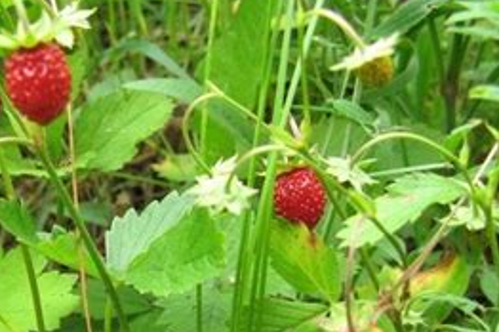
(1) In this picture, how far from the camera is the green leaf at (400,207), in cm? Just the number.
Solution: 36.9
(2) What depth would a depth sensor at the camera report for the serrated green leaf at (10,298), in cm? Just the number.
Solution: 43.8
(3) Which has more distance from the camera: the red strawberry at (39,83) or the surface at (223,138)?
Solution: surface at (223,138)
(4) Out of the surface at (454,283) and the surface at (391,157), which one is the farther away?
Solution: surface at (391,157)
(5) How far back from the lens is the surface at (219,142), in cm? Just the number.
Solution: 44.8
